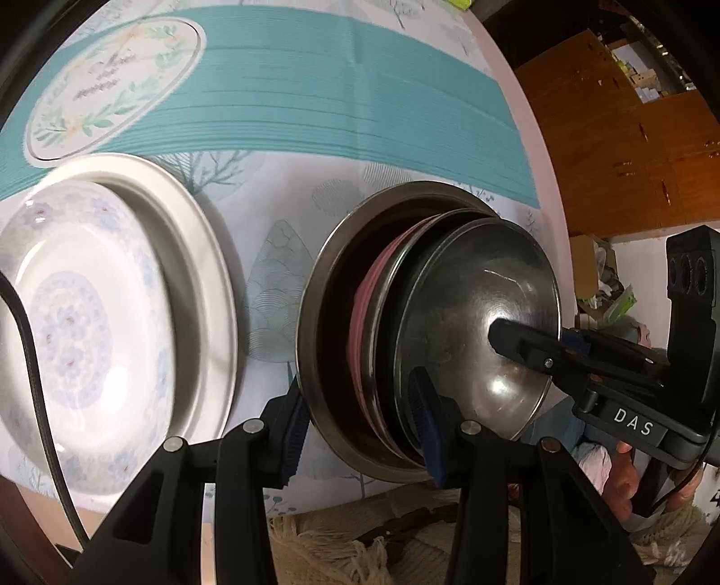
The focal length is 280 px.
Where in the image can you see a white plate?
(211, 279)

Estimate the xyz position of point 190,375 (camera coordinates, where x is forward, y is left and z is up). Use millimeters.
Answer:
(126, 90, -38)

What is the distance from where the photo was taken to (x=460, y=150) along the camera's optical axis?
0.749ft

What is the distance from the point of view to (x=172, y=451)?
60 mm

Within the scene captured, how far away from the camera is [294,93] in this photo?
166mm

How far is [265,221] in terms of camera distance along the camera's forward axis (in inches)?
6.21

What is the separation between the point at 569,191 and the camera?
1173mm

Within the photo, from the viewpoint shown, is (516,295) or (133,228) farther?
(516,295)

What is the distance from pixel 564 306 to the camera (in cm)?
29.8

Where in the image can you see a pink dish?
(363,305)

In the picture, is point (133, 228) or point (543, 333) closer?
point (133, 228)

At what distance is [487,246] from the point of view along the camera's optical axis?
122 millimetres

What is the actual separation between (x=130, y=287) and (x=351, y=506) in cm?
21.0

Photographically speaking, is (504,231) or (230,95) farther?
(230,95)

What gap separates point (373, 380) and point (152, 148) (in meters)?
0.197

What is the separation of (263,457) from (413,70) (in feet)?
1.127

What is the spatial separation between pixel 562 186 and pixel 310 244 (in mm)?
1757

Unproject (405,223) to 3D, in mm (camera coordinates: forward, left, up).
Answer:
(120, -21, 36)

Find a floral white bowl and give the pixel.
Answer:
[67, 324]

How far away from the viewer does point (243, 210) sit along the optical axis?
15.2 cm
